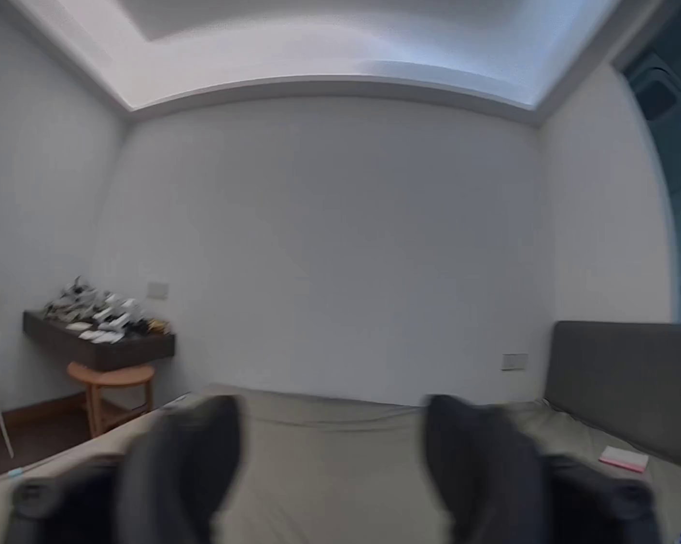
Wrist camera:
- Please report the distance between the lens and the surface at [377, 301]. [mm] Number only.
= 1428
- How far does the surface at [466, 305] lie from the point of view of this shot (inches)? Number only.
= 55.1
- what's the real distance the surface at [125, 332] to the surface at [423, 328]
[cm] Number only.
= 158.0
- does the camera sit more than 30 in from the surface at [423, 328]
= Yes.
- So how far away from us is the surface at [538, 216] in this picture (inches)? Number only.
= 56.7
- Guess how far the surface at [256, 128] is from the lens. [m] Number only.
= 1.601
